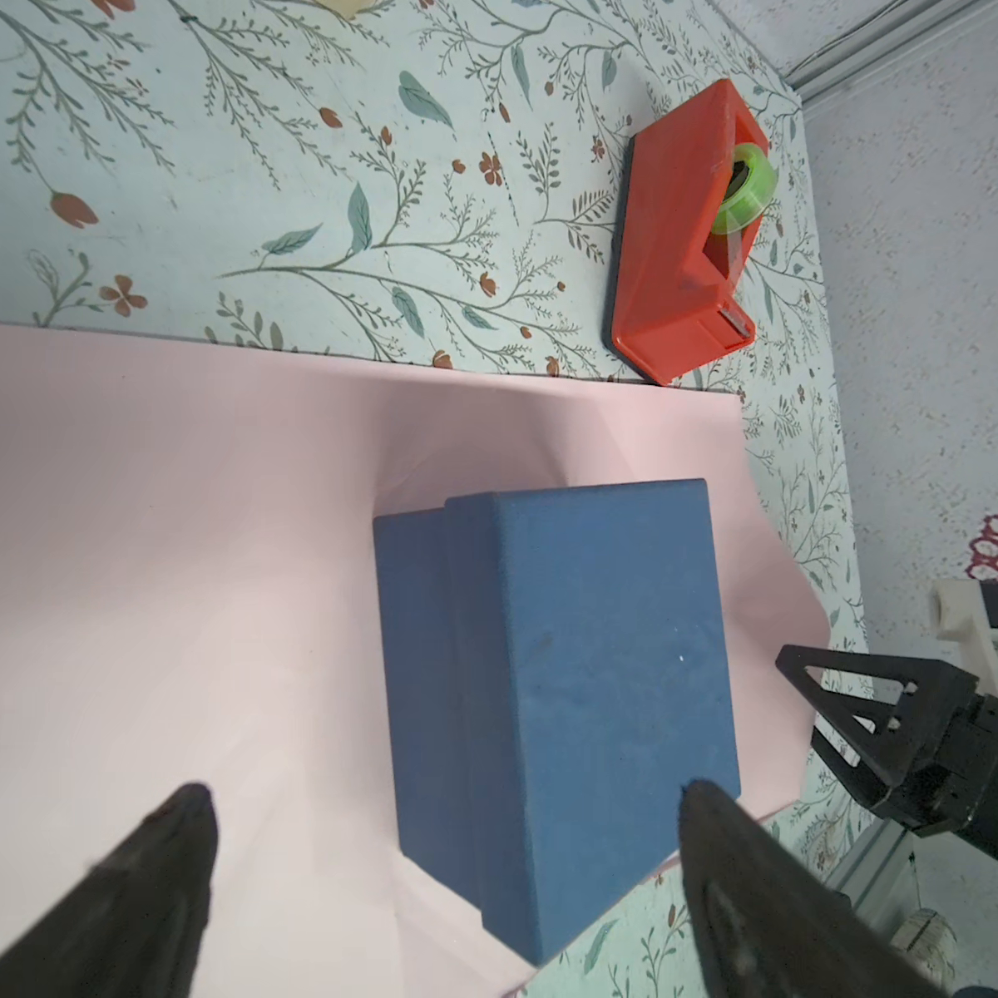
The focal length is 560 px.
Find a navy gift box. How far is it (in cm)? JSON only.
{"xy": [547, 597], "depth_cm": 17.7}
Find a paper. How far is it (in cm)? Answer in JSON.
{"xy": [43, 600], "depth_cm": 15.9}
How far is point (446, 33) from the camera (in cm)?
28.3
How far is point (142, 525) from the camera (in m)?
0.177
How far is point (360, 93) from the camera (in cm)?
24.6
